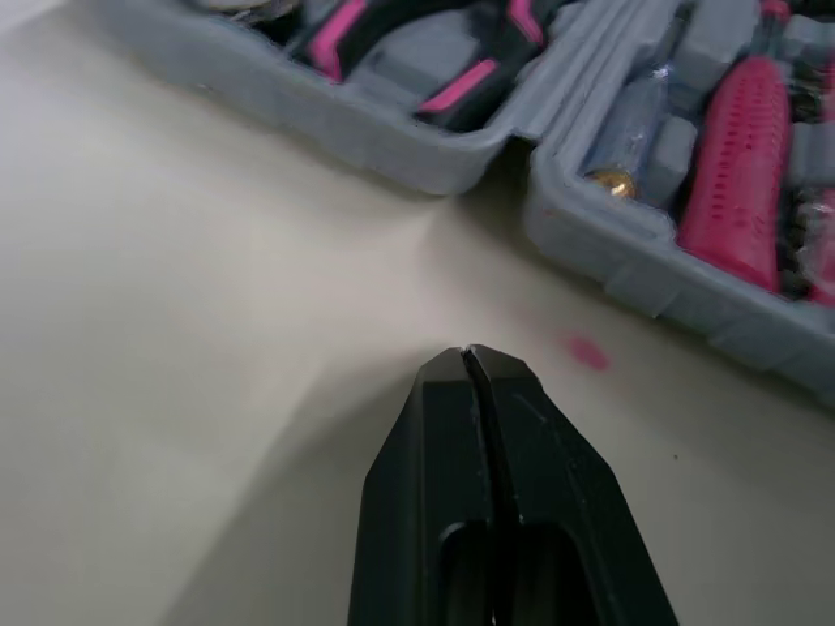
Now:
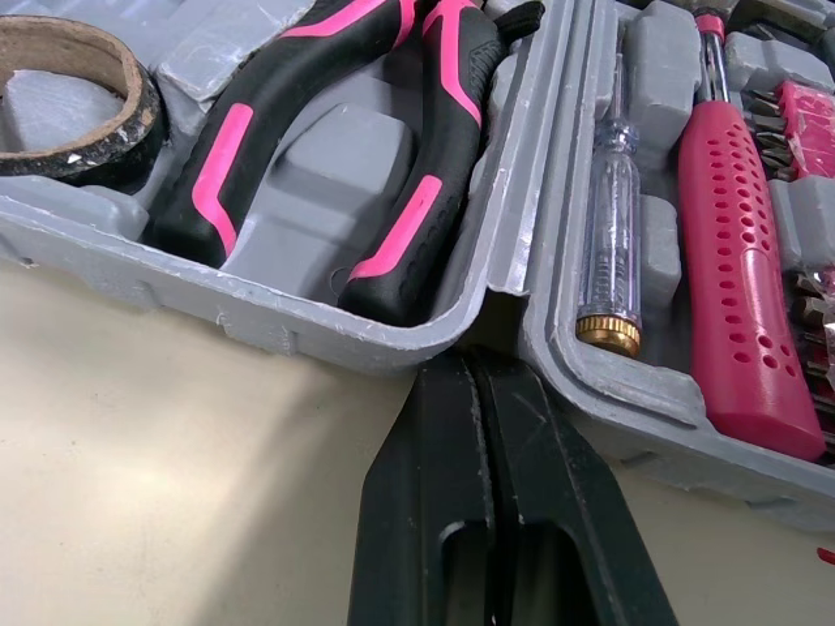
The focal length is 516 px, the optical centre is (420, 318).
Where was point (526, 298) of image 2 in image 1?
[541, 139]
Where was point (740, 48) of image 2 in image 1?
[798, 26]
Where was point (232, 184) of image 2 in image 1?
[345, 45]
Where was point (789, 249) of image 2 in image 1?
[796, 172]
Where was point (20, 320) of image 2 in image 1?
[188, 123]
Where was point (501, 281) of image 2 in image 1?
[525, 128]
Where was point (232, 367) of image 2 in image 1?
[321, 175]
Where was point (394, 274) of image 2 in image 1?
[446, 113]
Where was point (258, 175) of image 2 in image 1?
[363, 49]
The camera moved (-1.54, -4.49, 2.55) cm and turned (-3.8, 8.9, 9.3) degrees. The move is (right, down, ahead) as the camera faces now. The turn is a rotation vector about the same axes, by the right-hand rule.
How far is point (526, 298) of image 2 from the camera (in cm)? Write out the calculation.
In image 1: (541, 139)
Lens distortion: small
Corrected for the turn = (541, 139) rotated by (3.8, -8.9, -9.3) degrees = (428, 93)
Parallax in y = 93 - 298 = -205 px
Pixels from centre = 93 - 318 = -225 px
Depth = (focal length * move down - pixels from centre * move ahead) / parallax = (516 * (-4.49) - (-225) * 2.55) / (-205) = (-2316.84 - (-573.75)) / (-205) = -1743.09 / (-205) = 8.5 cm
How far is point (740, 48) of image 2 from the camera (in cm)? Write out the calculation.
In image 1: (798, 26)
Lens distortion: small
Corrected for the turn = (798, 26) rotated by (3.8, -8.9, -9.3) degrees = (649, -42)
Parallax in x = 649 - 740 = -91 px
Pixels from centre = 649 - 420 = 229 px
Depth = (focal length * move right - pixels from centre * move ahead) / parallax = (516 * (-1.54) - 229 * 2.55) / (-91) = (-794.64 - 583.95) / (-91) = -1378.59 / (-91) = 15.1 cm
